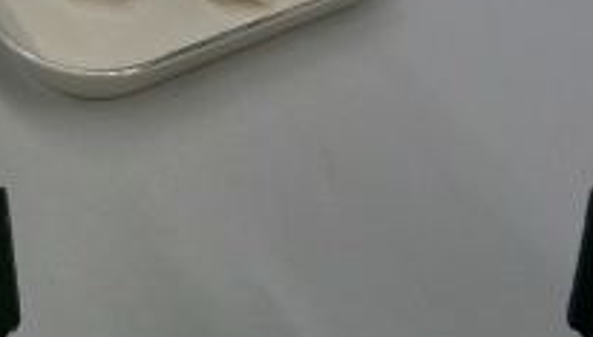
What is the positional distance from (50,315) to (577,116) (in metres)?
0.185

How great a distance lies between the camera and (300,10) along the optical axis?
19.5 cm

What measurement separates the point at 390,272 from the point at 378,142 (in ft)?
0.144

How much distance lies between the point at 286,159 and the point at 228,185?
0.020 meters

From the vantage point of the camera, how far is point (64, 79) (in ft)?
0.526

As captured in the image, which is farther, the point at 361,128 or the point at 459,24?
the point at 459,24

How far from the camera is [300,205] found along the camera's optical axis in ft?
0.578

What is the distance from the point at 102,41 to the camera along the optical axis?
0.187m

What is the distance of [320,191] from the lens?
181 mm

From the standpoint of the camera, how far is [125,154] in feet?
0.557

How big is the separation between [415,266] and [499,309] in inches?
0.98

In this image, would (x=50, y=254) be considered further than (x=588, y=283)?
Yes

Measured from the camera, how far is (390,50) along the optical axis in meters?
0.222

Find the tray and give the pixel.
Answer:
[44,59]

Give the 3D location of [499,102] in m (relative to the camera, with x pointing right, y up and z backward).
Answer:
(0.069, 0.023, -0.222)

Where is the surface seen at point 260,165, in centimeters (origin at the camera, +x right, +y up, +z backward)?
(-1.1, 0.1, -18.0)

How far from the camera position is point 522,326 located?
6.84 inches
